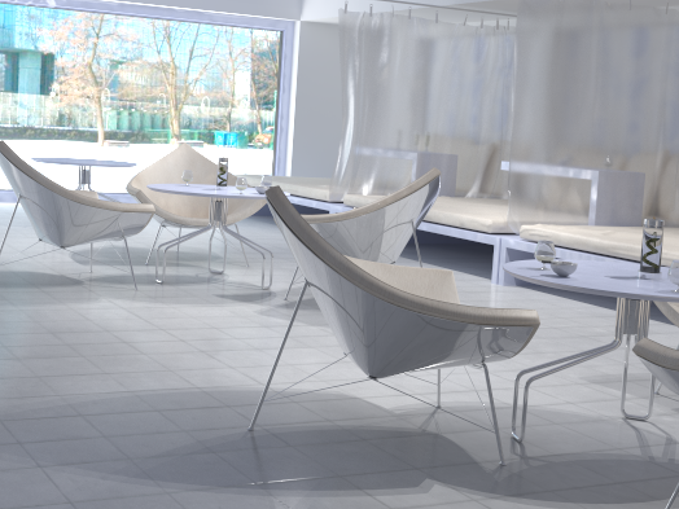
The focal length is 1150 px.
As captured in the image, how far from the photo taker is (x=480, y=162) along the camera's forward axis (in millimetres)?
9895

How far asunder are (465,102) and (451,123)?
215 millimetres

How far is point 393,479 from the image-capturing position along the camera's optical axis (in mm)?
3174

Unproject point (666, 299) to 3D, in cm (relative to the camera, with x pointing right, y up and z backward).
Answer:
(92, -13, -327)

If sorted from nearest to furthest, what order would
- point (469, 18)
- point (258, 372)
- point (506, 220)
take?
point (258, 372) < point (506, 220) < point (469, 18)

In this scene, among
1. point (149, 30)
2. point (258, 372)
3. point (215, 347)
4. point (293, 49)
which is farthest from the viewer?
point (149, 30)

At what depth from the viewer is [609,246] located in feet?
21.3

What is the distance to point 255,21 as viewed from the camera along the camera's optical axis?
1186cm

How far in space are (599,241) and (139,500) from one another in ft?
14.0

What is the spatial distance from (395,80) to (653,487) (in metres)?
6.43

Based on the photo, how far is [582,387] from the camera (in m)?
4.50

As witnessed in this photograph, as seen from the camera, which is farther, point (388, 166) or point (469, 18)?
point (469, 18)

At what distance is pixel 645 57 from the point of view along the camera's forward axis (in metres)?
7.71

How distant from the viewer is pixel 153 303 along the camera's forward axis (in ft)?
18.8

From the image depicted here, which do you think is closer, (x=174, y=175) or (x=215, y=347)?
(x=215, y=347)

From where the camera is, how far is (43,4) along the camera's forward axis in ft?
35.3

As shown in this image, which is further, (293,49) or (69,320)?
(293,49)

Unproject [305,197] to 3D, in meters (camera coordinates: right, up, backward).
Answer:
(-0.30, 0.49, -9.87)

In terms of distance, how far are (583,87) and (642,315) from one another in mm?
4104

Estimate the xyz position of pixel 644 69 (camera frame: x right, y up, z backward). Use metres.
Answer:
(2.04, 1.24, -7.72)

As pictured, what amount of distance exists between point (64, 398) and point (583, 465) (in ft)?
5.47

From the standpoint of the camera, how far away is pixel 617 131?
7.65 m

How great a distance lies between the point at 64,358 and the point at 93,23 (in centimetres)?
898
